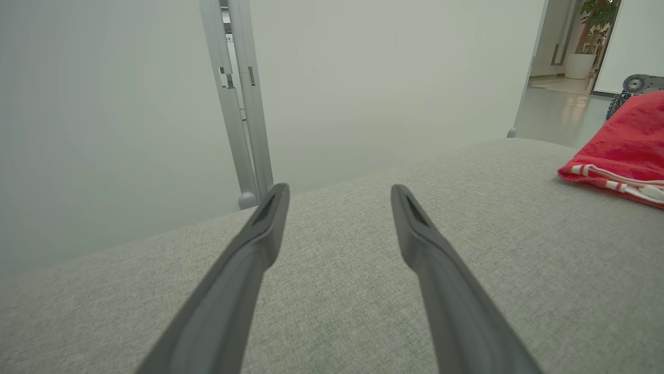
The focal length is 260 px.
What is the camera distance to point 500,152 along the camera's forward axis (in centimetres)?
41.9

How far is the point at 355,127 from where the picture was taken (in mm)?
648

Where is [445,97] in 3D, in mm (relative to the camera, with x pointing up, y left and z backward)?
(241, -343, -754)

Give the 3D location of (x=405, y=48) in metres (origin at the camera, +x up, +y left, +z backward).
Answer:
(0.323, -0.185, -0.626)

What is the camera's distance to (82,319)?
0.519 ft

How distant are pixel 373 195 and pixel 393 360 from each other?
182 millimetres

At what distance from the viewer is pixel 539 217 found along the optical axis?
0.783 feet

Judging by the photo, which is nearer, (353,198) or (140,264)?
(140,264)

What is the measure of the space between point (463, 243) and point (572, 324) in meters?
0.081

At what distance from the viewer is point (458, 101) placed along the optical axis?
0.789 metres

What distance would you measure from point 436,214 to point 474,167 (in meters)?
0.158

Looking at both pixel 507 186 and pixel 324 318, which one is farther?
pixel 507 186

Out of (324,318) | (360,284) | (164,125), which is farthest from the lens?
(164,125)

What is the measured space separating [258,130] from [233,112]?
0.060 meters

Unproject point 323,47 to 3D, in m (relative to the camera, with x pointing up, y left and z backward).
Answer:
(0.277, 0.014, -0.534)

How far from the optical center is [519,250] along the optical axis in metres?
0.199

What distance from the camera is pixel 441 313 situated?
6.3 centimetres

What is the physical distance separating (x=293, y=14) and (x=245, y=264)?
0.538 meters

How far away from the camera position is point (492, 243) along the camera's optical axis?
8.17 inches

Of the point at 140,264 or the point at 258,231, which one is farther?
the point at 140,264

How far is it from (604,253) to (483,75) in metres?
0.759

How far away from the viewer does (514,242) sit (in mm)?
207

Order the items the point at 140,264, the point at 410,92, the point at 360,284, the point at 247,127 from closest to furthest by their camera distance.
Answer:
the point at 360,284 < the point at 140,264 < the point at 247,127 < the point at 410,92
